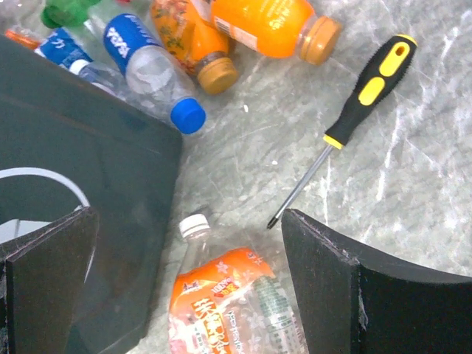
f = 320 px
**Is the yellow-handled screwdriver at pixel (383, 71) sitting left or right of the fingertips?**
right

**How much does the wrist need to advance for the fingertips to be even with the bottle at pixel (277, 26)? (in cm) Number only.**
19.9

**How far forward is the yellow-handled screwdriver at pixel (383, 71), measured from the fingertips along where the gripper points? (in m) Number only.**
0.148

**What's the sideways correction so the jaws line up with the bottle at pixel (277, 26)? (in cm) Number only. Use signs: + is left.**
-7.1

